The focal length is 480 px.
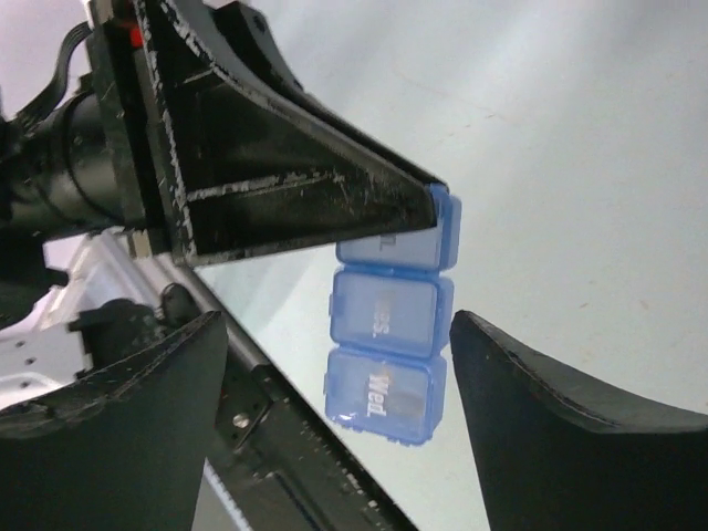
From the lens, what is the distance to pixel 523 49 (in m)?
0.409

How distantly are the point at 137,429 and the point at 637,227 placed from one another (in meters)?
0.361

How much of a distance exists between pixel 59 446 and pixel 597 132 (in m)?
0.403

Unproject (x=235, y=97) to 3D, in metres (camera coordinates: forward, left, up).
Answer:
(0.159, 0.040, 0.057)

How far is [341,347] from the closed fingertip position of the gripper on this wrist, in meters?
0.020

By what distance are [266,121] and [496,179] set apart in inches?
11.26

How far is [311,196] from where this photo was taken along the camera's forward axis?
0.159m

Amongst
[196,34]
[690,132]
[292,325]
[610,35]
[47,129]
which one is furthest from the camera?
[292,325]

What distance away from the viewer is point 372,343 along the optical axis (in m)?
0.161

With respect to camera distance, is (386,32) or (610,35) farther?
(386,32)

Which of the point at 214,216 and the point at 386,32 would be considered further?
the point at 386,32

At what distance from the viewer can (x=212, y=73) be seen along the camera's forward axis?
0.506ft

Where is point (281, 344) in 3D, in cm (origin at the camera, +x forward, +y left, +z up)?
(47.9, 7.4, -8.0)

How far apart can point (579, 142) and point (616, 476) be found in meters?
0.365

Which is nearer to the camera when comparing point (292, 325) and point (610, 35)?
point (610, 35)

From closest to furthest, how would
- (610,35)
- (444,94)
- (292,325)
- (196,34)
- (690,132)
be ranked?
(196,34) → (690,132) → (610,35) → (444,94) → (292,325)

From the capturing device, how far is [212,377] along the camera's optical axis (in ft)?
0.425

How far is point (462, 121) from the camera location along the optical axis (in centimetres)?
42.5

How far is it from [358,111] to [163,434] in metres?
0.434

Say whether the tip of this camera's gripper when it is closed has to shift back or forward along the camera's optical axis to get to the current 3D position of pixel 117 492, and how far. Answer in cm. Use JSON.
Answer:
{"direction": "back", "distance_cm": 7.4}

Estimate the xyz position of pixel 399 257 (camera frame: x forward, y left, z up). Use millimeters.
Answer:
(158, -15, 3)

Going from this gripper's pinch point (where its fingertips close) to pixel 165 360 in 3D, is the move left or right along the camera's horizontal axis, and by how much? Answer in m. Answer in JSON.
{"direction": "left", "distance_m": 0.036}

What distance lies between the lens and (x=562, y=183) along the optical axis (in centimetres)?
37.5

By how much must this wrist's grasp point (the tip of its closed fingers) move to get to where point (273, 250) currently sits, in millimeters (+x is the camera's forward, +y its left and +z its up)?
(14, 23, 23)

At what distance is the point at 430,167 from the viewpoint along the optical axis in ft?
1.419

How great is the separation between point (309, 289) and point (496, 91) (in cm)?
24.9

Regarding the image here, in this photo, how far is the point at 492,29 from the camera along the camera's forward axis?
0.426 meters
